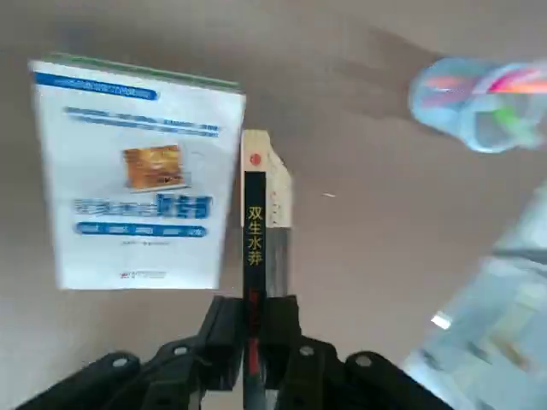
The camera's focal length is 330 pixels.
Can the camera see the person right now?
No.
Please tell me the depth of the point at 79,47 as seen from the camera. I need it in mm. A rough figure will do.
It's about 296 mm away.
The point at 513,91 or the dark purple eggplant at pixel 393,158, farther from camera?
I can't spot any dark purple eggplant.
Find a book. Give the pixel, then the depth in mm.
255,231, 139 mm
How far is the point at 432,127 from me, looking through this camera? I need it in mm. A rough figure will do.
The camera is 435 mm from the point at 432,127.
